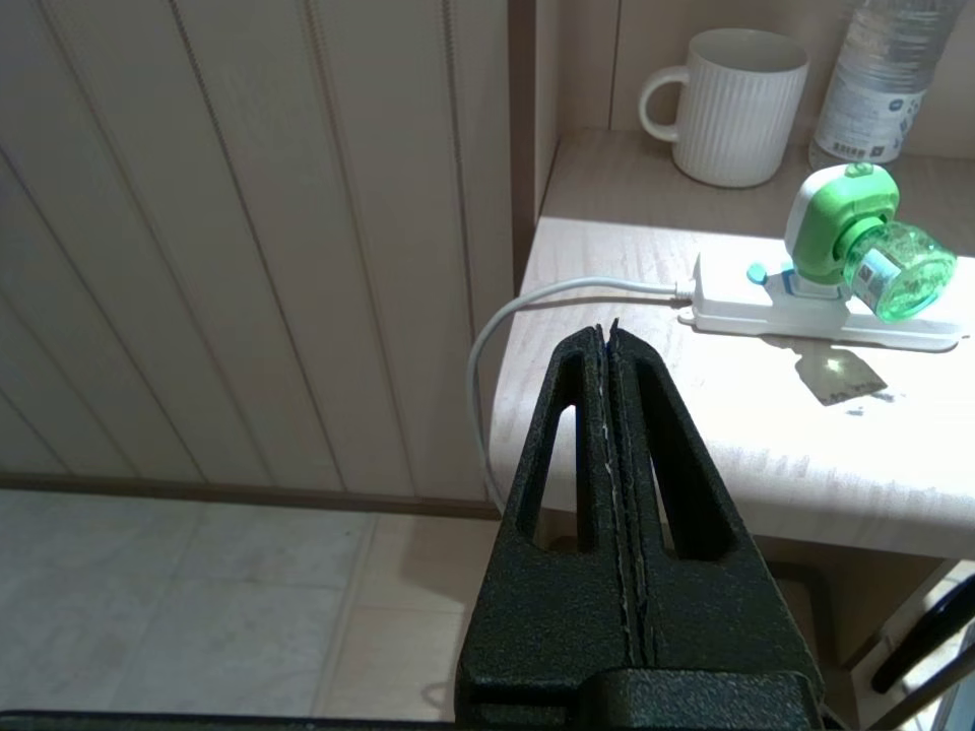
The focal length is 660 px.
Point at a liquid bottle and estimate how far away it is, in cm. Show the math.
Pixel: (898, 31)
Endpoints: (836, 66), (923, 96)
Span in the image = sqrt((923 - 836)^2 + (96 - 66)^2) = 92 px
Physical span: about 7.0 cm
Distance = focal length * physical span / span in the image = 660 * 7.0 / 92 = 50.2 cm
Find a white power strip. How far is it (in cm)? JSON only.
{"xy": [754, 301], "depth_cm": 41.3}
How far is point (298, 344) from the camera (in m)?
0.905
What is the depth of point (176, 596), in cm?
107.7
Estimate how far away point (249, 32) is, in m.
0.607
